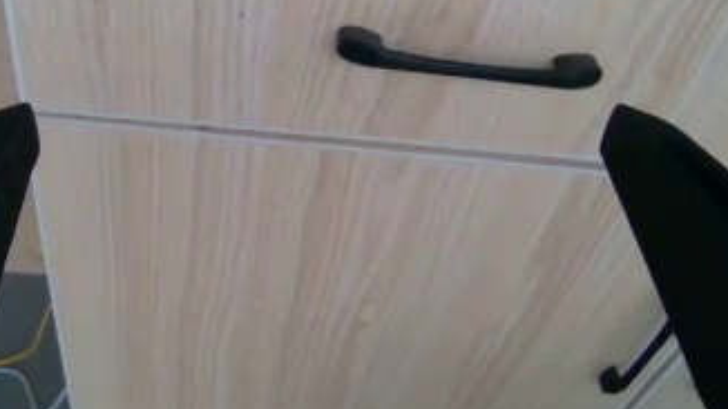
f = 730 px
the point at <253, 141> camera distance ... 15.7 inches
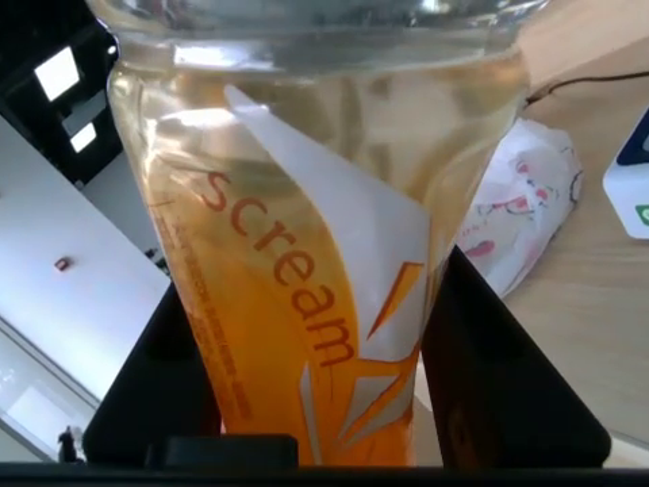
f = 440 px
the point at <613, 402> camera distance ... 10.1 inches
